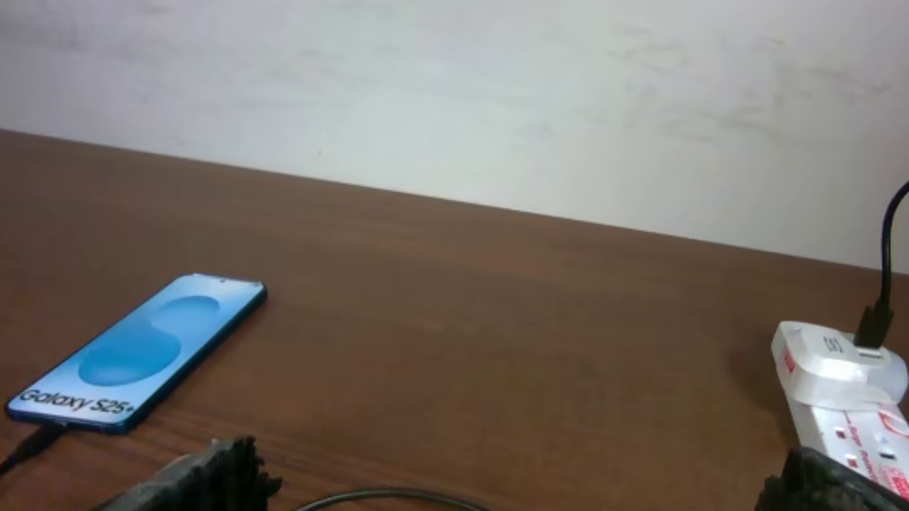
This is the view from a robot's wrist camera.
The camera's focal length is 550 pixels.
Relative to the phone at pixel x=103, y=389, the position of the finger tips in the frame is lower.
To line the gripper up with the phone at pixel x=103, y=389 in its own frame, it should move 0.251 m left and 0.126 m down.
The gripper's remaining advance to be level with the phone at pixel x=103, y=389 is 0.189 m.
